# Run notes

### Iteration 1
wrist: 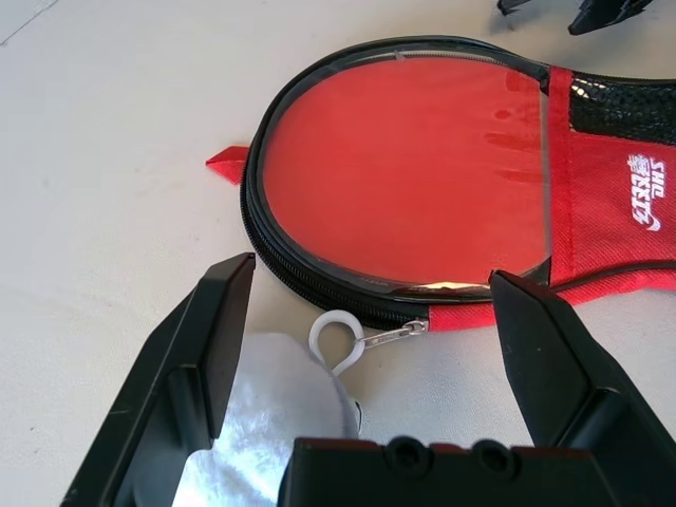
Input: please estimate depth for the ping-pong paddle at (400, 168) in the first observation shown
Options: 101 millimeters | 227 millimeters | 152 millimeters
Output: 227 millimeters

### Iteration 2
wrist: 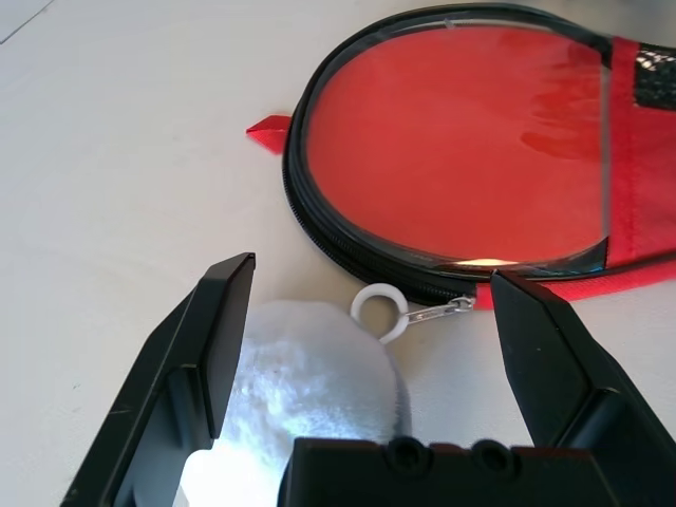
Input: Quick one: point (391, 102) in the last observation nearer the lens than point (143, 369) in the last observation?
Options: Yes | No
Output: No
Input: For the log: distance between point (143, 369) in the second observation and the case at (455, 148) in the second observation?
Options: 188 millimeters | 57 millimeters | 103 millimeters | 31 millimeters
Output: 188 millimeters
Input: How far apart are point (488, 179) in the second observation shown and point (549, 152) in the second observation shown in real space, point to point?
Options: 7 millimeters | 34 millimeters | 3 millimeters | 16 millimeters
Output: 34 millimeters
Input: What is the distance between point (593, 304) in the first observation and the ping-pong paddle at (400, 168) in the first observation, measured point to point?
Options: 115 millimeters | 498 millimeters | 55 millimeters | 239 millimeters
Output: 115 millimeters
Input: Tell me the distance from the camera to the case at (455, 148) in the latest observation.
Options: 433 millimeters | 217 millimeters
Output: 217 millimeters
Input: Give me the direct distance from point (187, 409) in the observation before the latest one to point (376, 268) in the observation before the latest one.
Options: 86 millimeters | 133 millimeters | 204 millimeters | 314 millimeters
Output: 133 millimeters
